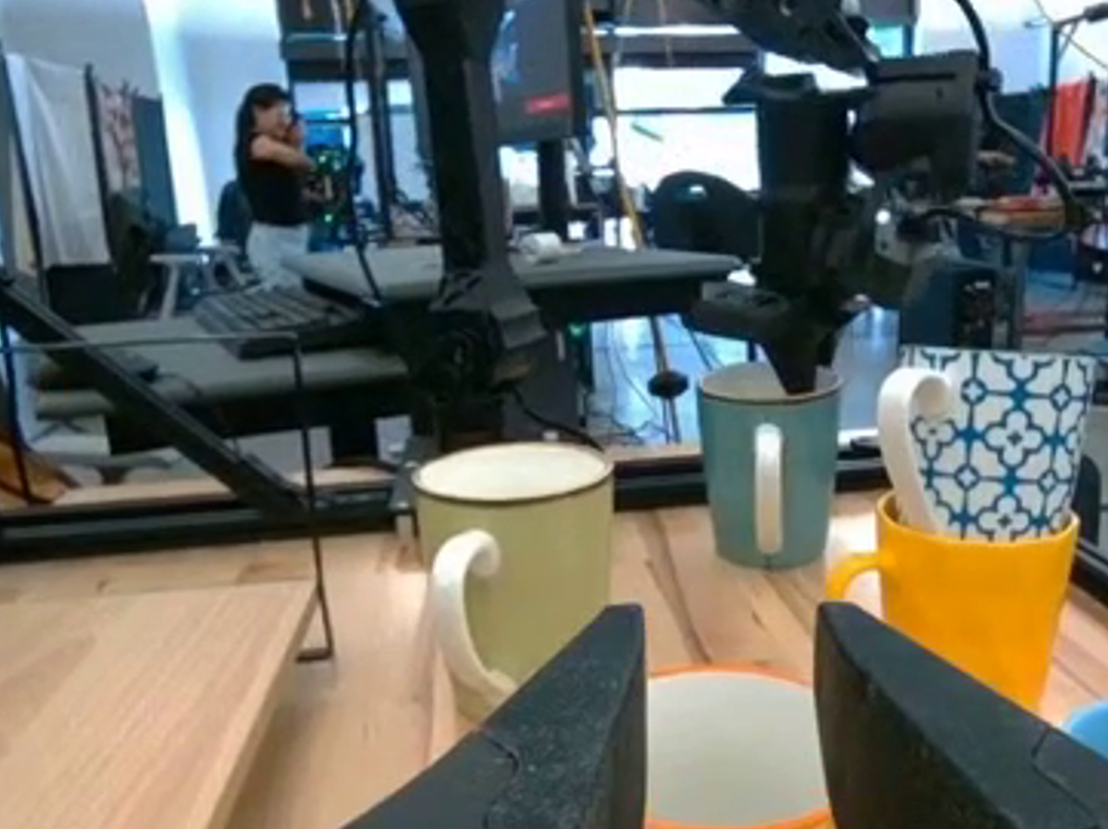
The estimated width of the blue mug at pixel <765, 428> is 9.0 cm.
